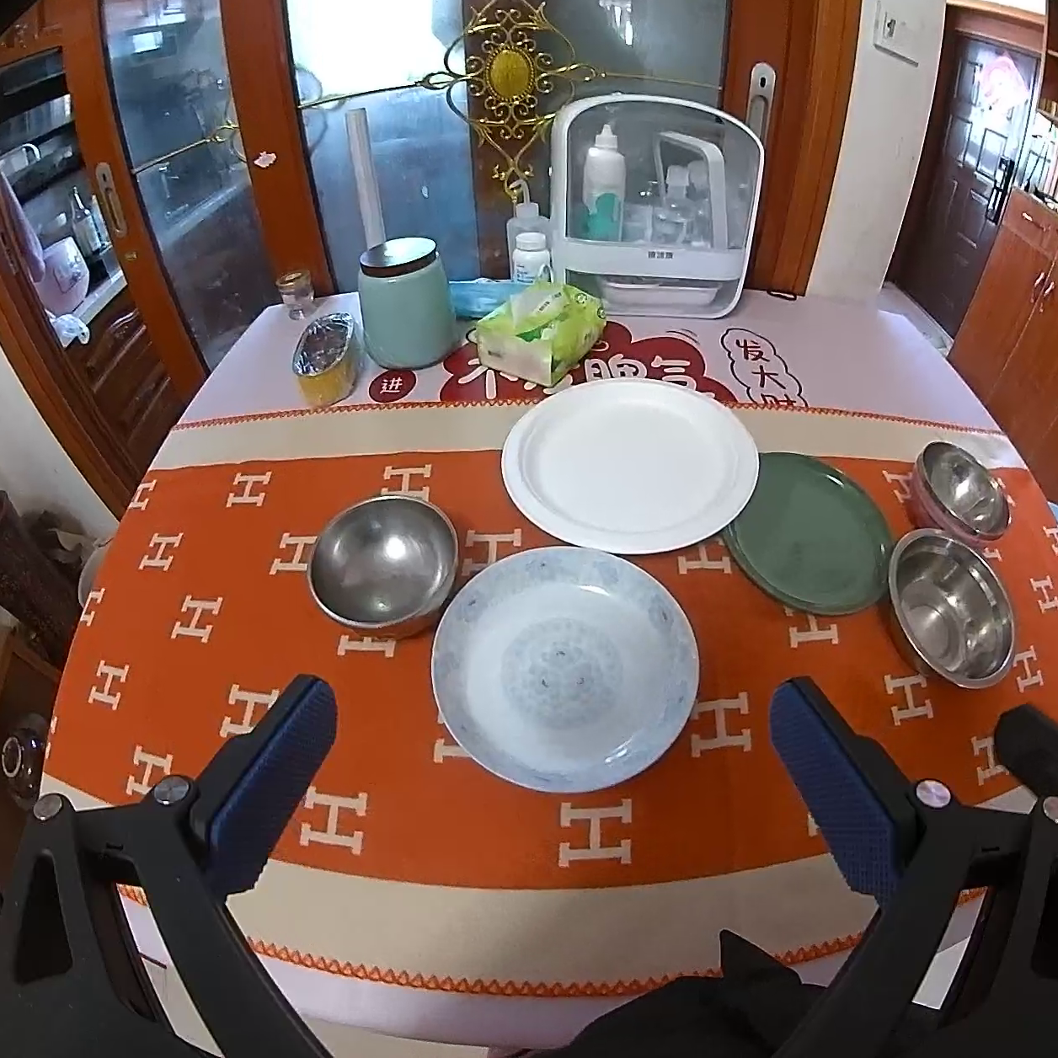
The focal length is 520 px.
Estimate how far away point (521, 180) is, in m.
0.616
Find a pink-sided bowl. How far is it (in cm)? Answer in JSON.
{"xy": [961, 488], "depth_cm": 40.3}
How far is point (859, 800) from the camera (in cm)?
6.7
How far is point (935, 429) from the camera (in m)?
0.527
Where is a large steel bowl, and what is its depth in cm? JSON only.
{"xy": [952, 607], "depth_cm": 36.7}
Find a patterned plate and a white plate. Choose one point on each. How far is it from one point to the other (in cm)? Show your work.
Patterned plate: pixel (564, 666), depth ≈ 35.2 cm
White plate: pixel (630, 466), depth ≈ 46.9 cm
Difference across the image ≈ 16.7 cm
Depth difference = 46.9 − 35.2 = 11.7 cm
Distance = √(difference across the image² + depth difference²) = √(16.7² + 11.7²) = 20.4 cm
